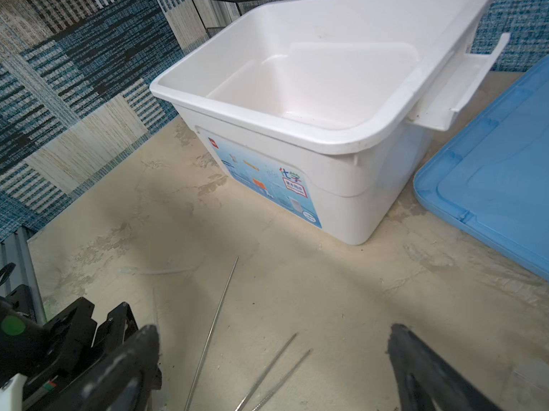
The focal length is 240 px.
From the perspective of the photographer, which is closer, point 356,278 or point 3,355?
point 3,355

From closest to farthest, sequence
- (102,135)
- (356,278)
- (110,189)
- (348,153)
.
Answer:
(348,153)
(356,278)
(110,189)
(102,135)

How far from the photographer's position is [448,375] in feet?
0.224

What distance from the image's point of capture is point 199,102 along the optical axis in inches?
9.44

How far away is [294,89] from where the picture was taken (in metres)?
0.448

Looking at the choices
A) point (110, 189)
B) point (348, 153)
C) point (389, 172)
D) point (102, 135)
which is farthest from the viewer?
point (102, 135)

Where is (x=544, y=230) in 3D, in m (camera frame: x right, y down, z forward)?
(0.259, 0.022, 0.233)

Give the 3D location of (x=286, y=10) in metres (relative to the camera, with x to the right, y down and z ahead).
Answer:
(0.018, -0.273, 0.360)

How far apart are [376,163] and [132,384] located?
0.612ft

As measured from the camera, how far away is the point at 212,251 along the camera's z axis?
0.349m

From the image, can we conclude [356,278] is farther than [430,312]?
Yes

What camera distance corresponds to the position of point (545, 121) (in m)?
0.299

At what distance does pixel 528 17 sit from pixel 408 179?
31.9cm

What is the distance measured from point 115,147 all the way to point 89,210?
0.210m

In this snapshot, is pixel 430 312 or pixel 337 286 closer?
pixel 430 312

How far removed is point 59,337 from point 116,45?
2.120 ft

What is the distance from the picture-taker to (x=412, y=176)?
1.053 ft

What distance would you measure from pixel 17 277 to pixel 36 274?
0.049 m

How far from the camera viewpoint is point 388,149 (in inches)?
7.71

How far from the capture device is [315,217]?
282 mm

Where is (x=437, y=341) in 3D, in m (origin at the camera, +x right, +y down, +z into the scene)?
(0.143, 0.112, 0.214)

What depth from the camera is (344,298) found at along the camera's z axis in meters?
0.258

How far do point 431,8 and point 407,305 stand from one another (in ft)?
0.931
